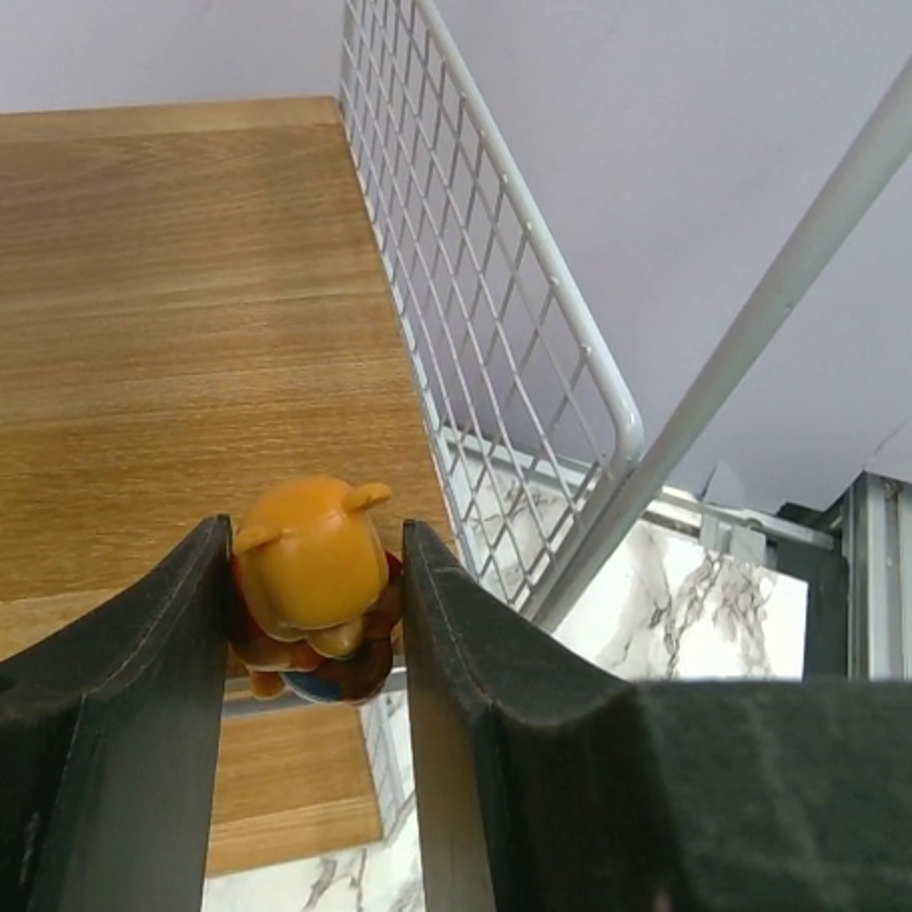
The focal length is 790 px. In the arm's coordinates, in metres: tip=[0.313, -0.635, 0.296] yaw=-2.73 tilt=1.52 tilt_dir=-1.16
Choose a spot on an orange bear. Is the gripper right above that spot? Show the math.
Orange bear: at (313, 576)
Where the gripper would land: (303, 822)
Offset right in the image ≈ -0.001 m
Offset up in the image ≈ -0.019 m (as if seen from straight overhead; perspective puts the point's pixel above the landing spot)
Image right, in the arm's axes = (cos(yaw), sin(yaw)) = (cos(-2.73), sin(-2.73)) = (-0.916, -0.400)
Image up, in the arm's axes = (-sin(yaw), cos(yaw)) = (0.400, -0.916)
Move = offset right * image right + offset up * image up = -0.001 * (-0.916, -0.400) + (-0.019) * (0.400, -0.916) = (-0.007, 0.018) m
Target = tip + move = (0.313, -0.635) + (-0.007, 0.018) = (0.306, -0.617) m
Distance to move = sqrt((-0.007)^2 + 0.018^2) = 0.019 m
Lined up (within 0.02 m)? 0.019 < 0.02, so yes
